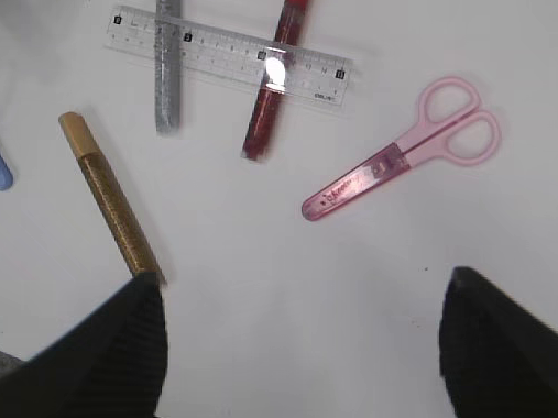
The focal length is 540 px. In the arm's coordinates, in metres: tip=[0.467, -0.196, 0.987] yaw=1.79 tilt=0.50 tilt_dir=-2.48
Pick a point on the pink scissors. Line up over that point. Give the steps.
Pink scissors: pixel (424, 143)
Going straight down, the gripper lands at: (370, 220)
Offset right in the image ≈ 0.031 m
Offset up in the image ≈ 0.044 m
Image right, in the arm's axes = (cos(yaw), sin(yaw)) = (cos(1.79), sin(1.79)) = (-0.217, 0.976)
Image up, in the arm's axes = (-sin(yaw), cos(yaw)) = (-0.976, -0.217)
Move = offset right × image right + offset up × image up = 0.031 × (-0.217, 0.976) + 0.044 × (-0.976, -0.217) = (-0.050, 0.021) m
Target = tip + move = (0.467, -0.196) + (-0.050, 0.021) = (0.417, -0.175) m
Length of the move = √((-0.050)² + 0.021²) = 0.054 m
Lined up before moving (within 0.02 m)? 0.054 ≥ 0.02, so no
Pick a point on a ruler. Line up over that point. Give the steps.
Ruler: pixel (222, 54)
Going straight down, the gripper lands at: (370, 220)
Offset right in the image ≈ -0.090 m
Offset up in the image ≈ 0.101 m
Image right, in the arm's axes = (cos(yaw), sin(yaw)) = (cos(1.79), sin(1.79)) = (-0.217, 0.976)
Image up, in the arm's axes = (-sin(yaw), cos(yaw)) = (-0.976, -0.217)
Move = offset right × image right + offset up × image up = -0.090 × (-0.217, 0.976) + 0.101 × (-0.976, -0.217) = (-0.079, -0.110) m
Target = tip + move = (0.467, -0.196) + (-0.079, -0.110) = (0.388, -0.306) m
Length of the move = √((-0.079)² + (-0.110)²) = 0.135 m
Lined up before moving (within 0.02 m)? 0.135 ≥ 0.02, so no
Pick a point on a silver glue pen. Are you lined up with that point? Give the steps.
Silver glue pen: pixel (166, 44)
Going straight down, the gripper lands at: (370, 220)
Offset right in the image ≈ -0.126 m
Offset up in the image ≈ 0.109 m
Image right, in the arm's axes = (cos(yaw), sin(yaw)) = (cos(1.79), sin(1.79)) = (-0.217, 0.976)
Image up, in the arm's axes = (-sin(yaw), cos(yaw)) = (-0.976, -0.217)
Move = offset right × image right + offset up × image up = -0.126 × (-0.217, 0.976) + 0.109 × (-0.976, -0.217) = (-0.079, -0.147) m
Target = tip + move = (0.467, -0.196) + (-0.079, -0.147) = (0.388, -0.343) m
Length of the move = √((-0.079)² + (-0.147)²) = 0.167 m
Lined up (within 0.02 m)? 0.167 ≥ 0.02, so no
